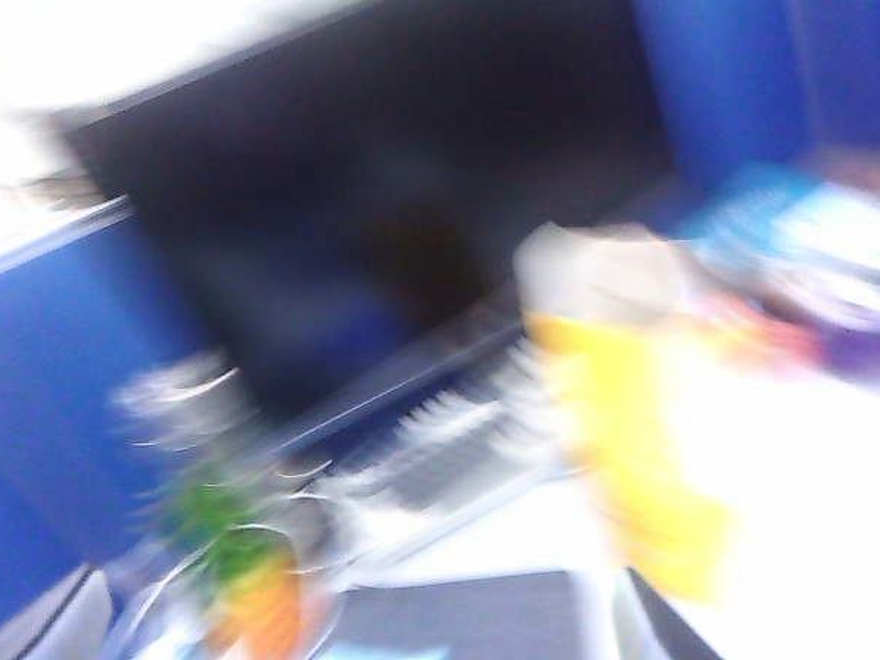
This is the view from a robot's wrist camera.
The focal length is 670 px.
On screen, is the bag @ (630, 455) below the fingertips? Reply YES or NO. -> NO
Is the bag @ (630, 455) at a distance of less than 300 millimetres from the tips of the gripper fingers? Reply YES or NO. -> NO
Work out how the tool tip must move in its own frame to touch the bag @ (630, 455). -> 160 millimetres to the right, 255 millimetres down and 316 millimetres forward
